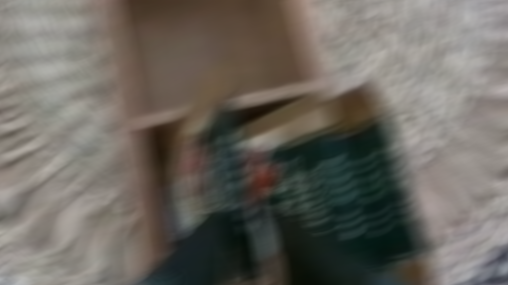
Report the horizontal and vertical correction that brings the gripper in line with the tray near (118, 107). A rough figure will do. The sideways and vertical offset from the gripper's axis to the tray near (118, 107) is 41 mm left and 15 mm up.
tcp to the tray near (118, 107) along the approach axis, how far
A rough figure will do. Along the gripper's pointing direction, the tray near (118, 107) lies ahead of the fingertips by 54 mm.
